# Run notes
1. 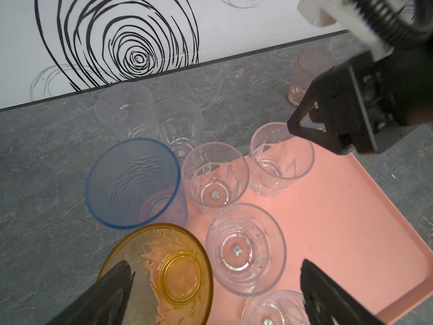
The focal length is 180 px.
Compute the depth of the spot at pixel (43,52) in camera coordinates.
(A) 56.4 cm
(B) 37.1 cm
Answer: (B) 37.1 cm
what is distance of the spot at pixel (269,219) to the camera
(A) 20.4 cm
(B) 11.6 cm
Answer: (A) 20.4 cm
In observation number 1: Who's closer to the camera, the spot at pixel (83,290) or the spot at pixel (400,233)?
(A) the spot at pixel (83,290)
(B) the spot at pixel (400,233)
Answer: (A) the spot at pixel (83,290)
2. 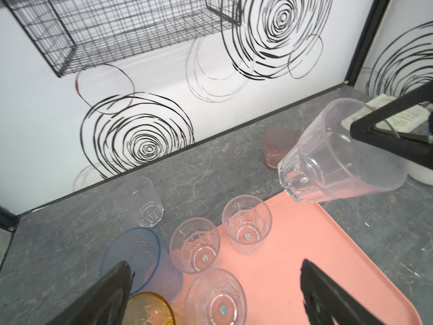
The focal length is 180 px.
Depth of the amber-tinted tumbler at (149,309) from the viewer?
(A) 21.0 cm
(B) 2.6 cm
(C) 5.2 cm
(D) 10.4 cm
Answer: (A) 21.0 cm
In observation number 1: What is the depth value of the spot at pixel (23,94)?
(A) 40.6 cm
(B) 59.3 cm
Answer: (A) 40.6 cm
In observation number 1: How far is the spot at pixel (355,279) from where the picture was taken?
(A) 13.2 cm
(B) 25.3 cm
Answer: (B) 25.3 cm
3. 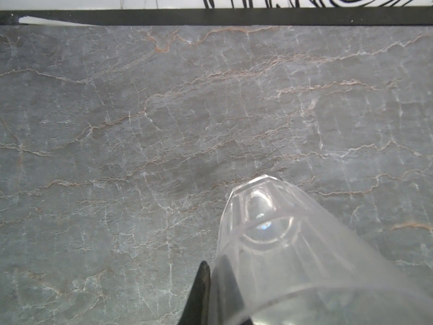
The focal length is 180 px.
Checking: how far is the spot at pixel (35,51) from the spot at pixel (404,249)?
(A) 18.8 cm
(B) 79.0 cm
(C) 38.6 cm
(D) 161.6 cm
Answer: (C) 38.6 cm
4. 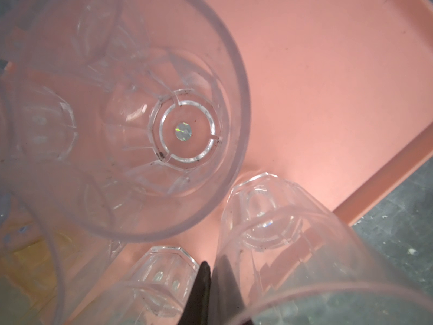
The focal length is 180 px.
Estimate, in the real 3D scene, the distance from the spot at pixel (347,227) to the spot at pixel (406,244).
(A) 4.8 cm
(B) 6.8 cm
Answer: (A) 4.8 cm
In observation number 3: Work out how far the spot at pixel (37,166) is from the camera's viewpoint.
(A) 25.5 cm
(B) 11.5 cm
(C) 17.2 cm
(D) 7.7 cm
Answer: (C) 17.2 cm
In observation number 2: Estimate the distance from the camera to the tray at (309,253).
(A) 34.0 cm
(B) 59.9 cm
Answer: (A) 34.0 cm
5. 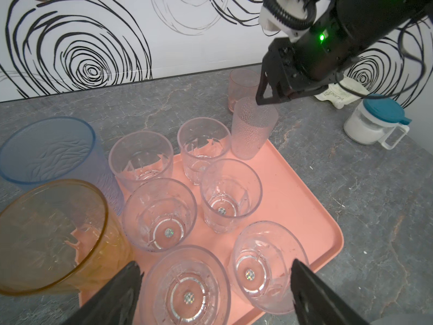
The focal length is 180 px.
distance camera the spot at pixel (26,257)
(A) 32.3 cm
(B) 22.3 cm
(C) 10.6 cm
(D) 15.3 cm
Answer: (D) 15.3 cm
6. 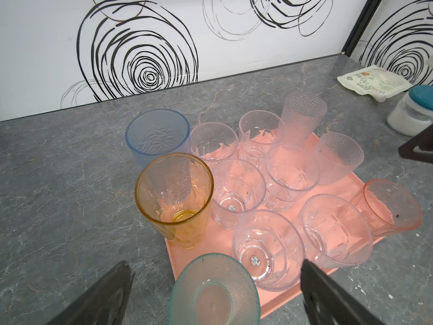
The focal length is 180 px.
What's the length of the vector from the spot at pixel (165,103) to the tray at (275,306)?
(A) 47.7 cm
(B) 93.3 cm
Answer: (A) 47.7 cm
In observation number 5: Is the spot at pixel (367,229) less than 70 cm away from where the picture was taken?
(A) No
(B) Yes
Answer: (B) Yes
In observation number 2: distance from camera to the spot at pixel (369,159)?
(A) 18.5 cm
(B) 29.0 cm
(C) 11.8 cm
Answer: (A) 18.5 cm
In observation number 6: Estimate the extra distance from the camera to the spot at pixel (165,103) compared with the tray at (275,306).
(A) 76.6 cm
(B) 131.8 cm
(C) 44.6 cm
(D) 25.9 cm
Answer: (D) 25.9 cm
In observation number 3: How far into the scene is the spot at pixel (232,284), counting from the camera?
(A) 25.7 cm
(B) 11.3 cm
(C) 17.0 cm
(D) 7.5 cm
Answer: (D) 7.5 cm
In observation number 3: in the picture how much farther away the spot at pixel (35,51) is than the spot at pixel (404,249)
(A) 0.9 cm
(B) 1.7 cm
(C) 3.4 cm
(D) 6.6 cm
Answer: (C) 3.4 cm
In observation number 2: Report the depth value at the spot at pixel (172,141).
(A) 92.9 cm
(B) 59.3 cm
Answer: (B) 59.3 cm
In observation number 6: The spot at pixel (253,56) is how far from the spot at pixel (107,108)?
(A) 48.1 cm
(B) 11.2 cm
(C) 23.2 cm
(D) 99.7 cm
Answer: (A) 48.1 cm
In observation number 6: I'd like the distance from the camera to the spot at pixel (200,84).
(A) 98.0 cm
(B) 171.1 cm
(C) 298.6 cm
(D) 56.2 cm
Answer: (D) 56.2 cm
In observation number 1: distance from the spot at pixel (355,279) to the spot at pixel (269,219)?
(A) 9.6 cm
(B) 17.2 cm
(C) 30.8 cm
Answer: (B) 17.2 cm
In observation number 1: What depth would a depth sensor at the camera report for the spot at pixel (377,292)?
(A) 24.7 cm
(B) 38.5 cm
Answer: (A) 24.7 cm
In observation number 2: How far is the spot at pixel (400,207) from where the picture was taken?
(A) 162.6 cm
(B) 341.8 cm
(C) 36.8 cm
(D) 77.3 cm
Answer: (C) 36.8 cm
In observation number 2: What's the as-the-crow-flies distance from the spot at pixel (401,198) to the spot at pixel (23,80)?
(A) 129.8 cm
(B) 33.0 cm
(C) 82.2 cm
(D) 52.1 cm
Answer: (C) 82.2 cm
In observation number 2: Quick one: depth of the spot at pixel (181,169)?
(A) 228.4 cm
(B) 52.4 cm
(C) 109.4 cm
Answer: (B) 52.4 cm
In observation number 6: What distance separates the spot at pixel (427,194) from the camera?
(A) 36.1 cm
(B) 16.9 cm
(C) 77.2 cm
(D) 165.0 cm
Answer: (A) 36.1 cm
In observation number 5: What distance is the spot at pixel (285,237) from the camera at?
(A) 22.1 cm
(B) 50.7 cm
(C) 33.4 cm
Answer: (A) 22.1 cm
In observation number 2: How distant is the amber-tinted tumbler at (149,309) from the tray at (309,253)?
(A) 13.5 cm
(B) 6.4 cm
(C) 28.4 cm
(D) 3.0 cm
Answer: (C) 28.4 cm
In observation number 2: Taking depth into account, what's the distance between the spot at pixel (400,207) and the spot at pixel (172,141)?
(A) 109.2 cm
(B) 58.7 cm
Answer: (B) 58.7 cm
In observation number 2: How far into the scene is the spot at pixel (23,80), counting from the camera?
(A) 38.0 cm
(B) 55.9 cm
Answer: (A) 38.0 cm
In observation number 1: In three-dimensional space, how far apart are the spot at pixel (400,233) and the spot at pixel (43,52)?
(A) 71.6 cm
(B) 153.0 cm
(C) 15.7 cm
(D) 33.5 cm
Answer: (A) 71.6 cm
